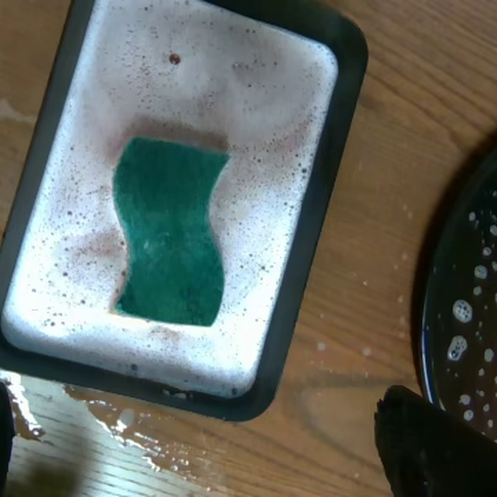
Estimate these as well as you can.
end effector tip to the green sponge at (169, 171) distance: 20 centimetres
